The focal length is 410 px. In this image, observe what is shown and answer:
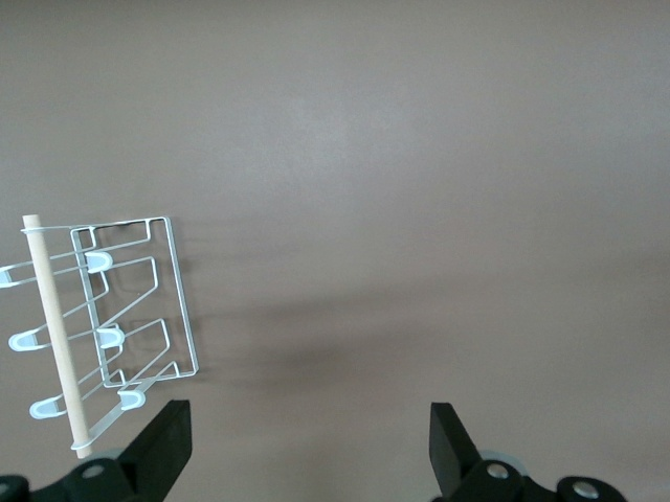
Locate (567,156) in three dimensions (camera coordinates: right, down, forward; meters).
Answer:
(0.312, -0.135, 0.547)

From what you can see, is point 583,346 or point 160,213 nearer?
point 160,213

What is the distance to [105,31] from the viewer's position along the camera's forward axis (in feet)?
1.69

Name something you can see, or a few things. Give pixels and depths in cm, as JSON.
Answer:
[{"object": "rack", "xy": [109, 338], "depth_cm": 42.3}]

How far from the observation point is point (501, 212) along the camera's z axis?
0.56 meters

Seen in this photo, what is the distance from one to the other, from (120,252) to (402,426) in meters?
0.47

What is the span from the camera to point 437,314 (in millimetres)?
574

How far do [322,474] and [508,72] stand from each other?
2.049ft

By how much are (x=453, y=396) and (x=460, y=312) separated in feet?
0.42

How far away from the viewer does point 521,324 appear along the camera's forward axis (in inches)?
22.76

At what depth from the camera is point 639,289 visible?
57.4 centimetres

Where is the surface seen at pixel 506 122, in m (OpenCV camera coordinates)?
(0.225, -0.178, 0.540)

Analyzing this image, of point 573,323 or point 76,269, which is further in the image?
point 573,323

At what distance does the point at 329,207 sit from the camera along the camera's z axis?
0.55m

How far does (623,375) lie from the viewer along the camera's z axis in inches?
23.29

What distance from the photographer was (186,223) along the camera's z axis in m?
0.55

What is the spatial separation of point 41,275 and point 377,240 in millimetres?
382
